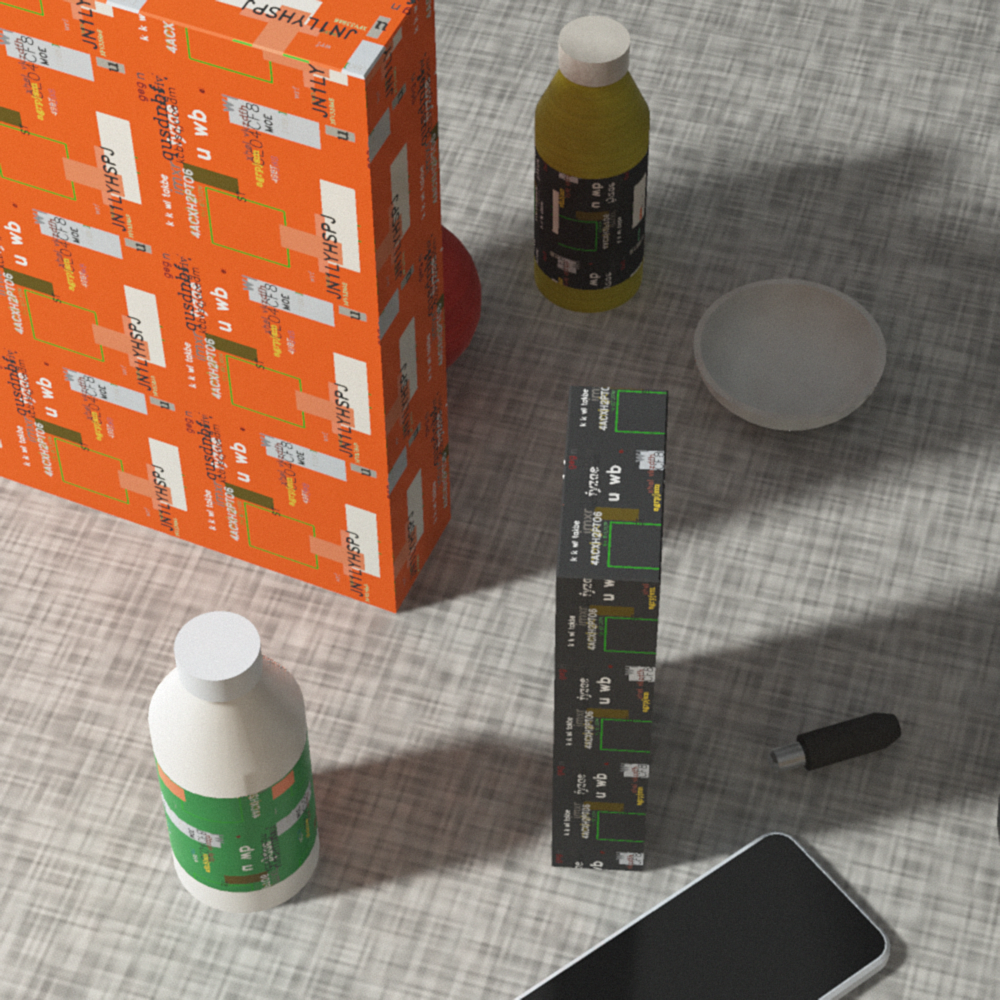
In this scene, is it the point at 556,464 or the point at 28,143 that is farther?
the point at 556,464

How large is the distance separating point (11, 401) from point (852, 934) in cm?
40.6

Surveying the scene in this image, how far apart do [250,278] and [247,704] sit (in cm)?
16.0

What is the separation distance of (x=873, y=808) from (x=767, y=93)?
414 mm

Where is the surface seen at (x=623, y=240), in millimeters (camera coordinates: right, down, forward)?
(55, -115, 1205)

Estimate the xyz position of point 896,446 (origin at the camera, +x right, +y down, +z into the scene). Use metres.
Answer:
(0.172, -0.023, 1.182)

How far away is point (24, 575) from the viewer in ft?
3.741

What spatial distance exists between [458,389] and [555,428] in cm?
4.8

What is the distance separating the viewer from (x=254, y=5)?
923 mm

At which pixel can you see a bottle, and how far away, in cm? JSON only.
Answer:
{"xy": [591, 172], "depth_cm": 116.7}

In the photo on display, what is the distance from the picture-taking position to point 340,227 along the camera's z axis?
96.0cm

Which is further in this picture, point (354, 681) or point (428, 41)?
point (354, 681)

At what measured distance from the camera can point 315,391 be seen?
1037 millimetres

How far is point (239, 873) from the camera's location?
101.4cm

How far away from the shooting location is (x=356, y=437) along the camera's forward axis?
1047 millimetres

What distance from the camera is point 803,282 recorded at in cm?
121.0

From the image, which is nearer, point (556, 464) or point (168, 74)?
point (168, 74)

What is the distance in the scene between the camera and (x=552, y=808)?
1.016 m
